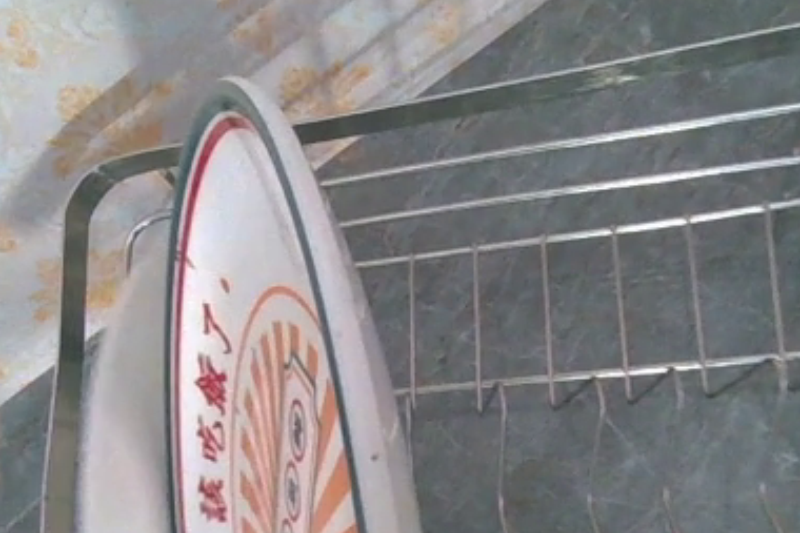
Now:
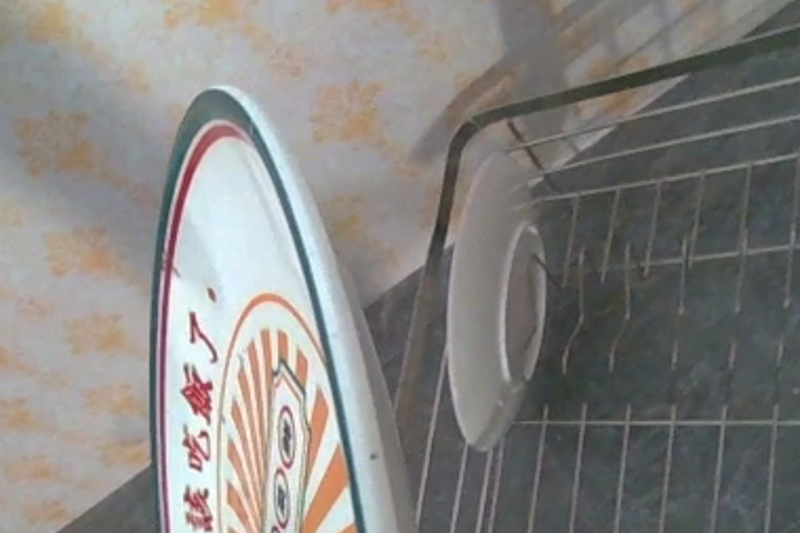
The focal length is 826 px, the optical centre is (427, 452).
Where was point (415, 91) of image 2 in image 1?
out of view
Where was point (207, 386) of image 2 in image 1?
moved
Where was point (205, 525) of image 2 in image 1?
moved
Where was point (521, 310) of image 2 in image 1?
hidden
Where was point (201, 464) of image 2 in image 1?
moved
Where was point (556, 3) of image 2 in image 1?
out of view
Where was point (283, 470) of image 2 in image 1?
moved
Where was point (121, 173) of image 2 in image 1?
out of view
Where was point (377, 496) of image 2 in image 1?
moved
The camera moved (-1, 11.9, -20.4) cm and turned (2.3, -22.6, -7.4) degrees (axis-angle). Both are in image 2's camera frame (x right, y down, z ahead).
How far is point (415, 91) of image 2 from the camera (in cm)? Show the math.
Match in image 1: out of view, so can't triangulate
Depth by eye ~ 54.9 cm
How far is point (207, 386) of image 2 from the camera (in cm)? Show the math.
Match in image 1: it moved, so can't triangulate
Depth by eye ~ 19.7 cm
